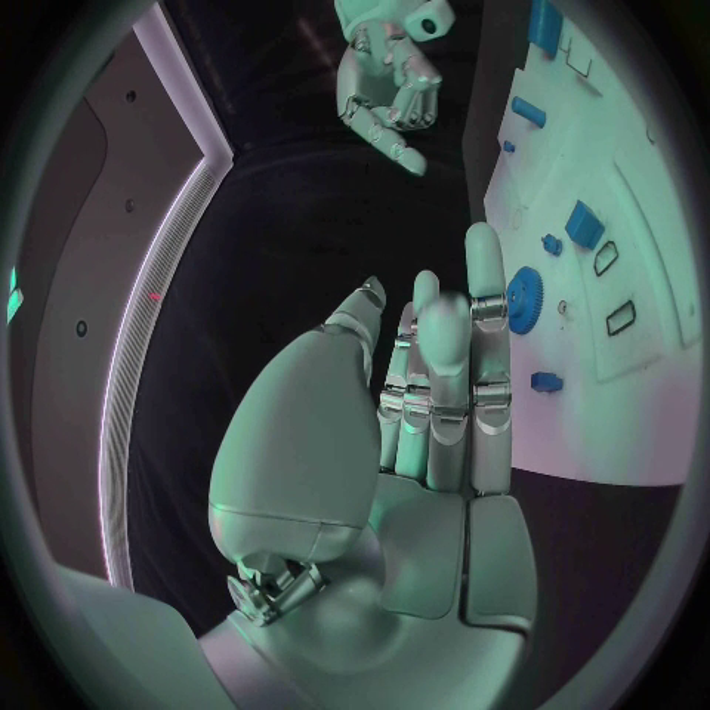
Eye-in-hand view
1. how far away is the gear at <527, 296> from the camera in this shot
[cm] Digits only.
16.5
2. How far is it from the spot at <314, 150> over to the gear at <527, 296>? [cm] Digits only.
122.7
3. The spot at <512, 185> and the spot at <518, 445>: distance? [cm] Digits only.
28.8
